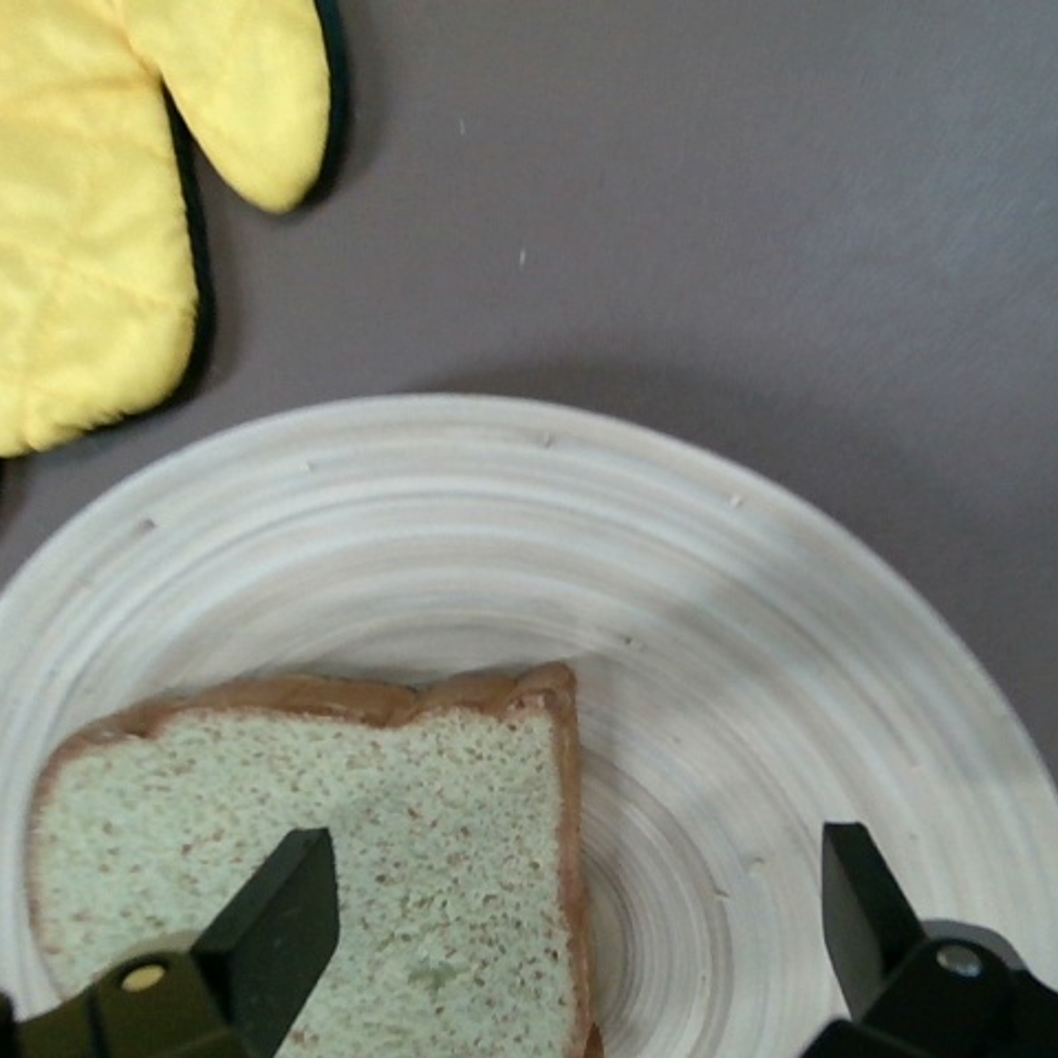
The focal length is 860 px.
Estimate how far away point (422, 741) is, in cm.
19.4
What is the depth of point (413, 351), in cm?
22.2
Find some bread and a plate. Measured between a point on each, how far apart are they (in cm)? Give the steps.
Bread: pixel (441, 787), depth ≈ 19.5 cm
Plate: pixel (774, 693), depth ≈ 19.0 cm
Difference in the image plane ≈ 7.9 cm
Depth difference = 19.5 - 19.0 = 0.5 cm
Straight-line distance = √(difference in the image plane² + depth difference²) = √(7.9² + 0.5²) = 7.9 cm
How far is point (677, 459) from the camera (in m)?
0.18
